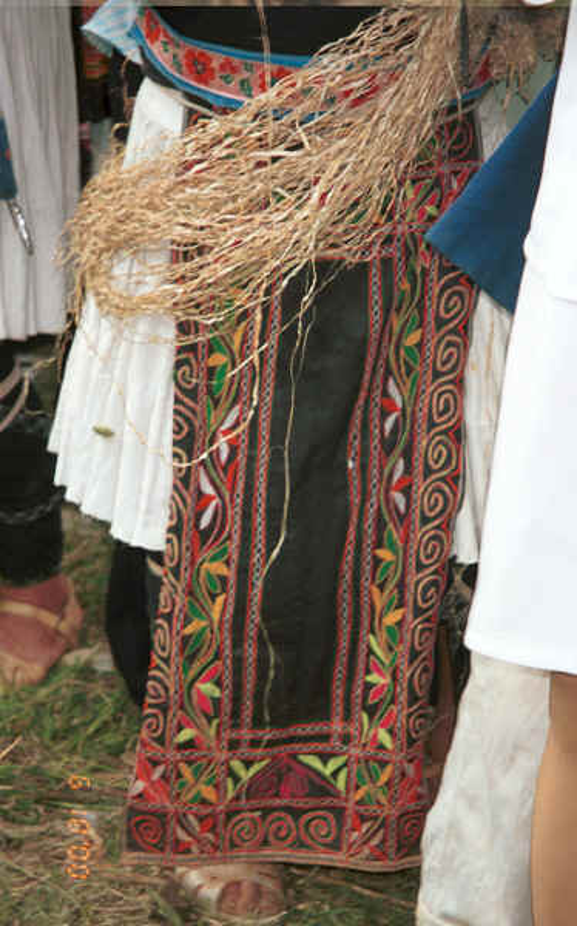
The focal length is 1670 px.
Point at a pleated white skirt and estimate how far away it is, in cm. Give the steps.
Position in the image: (124, 391)
Edges: (114, 534), (147, 81)
Size in pixels = sqrt((147 - 114)**2 + (534 - 81)**2) = 454 px
True size ~ 44.6 cm
Distance = focal length * true size / size in pixels = 1670 * 44.6 / 454 = 164.1 cm
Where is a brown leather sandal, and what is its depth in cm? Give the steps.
Position in the image: (236, 892)
Edges: (175, 878), (284, 900)
Size in pixels = sqrt((284 - 175)**2 + (900 - 878)**2) = 111 px
True size ~ 11.4 cm
Distance = focal length * true size / size in pixels = 1670 * 11.4 / 111 = 171.5 cm
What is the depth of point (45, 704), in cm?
201.6
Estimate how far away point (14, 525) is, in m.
2.065
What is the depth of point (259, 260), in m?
1.507
